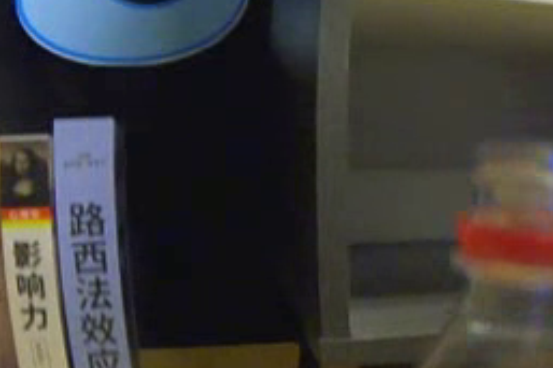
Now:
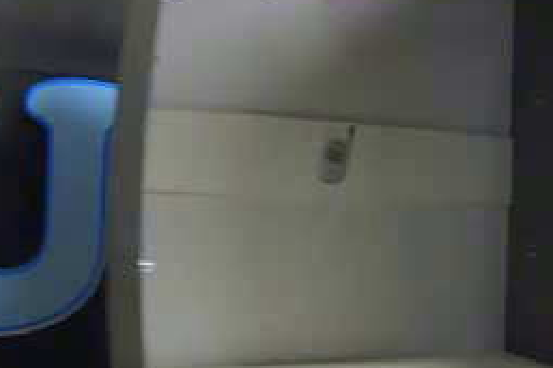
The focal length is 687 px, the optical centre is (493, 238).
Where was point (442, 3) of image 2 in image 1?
out of view
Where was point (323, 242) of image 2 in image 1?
out of view
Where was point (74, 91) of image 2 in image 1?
out of view
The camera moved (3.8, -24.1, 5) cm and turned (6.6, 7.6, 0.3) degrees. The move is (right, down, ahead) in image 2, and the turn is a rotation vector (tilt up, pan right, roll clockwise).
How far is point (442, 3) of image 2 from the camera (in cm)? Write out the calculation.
Same point in image 1: out of view, so can't triangulate
Depth by eye ≈ 62.7 cm
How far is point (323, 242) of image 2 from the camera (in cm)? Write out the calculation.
Same point in image 1: out of view, so can't triangulate
Depth by eye ≈ 57.7 cm
